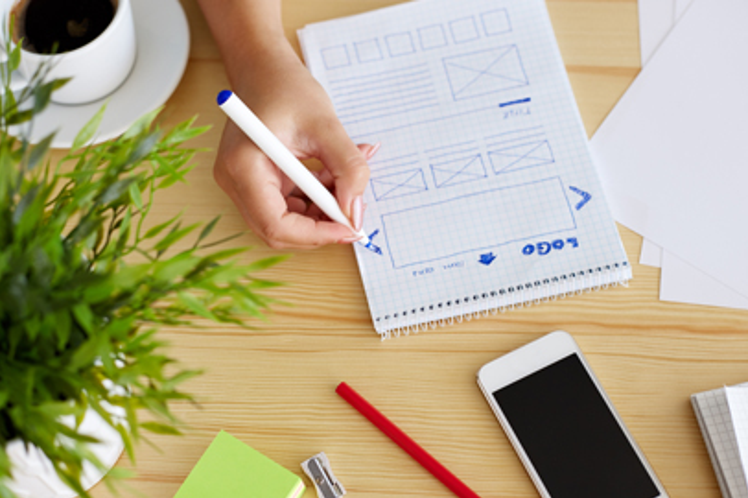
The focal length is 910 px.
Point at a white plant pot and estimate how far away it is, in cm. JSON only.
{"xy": [43, 473], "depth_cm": 44.4}
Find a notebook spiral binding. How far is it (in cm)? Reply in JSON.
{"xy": [505, 299], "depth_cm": 53.3}
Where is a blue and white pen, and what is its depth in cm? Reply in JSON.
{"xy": [286, 161], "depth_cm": 51.0}
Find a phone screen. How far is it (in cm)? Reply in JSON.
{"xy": [575, 445], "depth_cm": 49.9}
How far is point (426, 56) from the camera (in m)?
0.588
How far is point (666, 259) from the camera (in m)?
0.544
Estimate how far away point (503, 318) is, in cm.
53.5
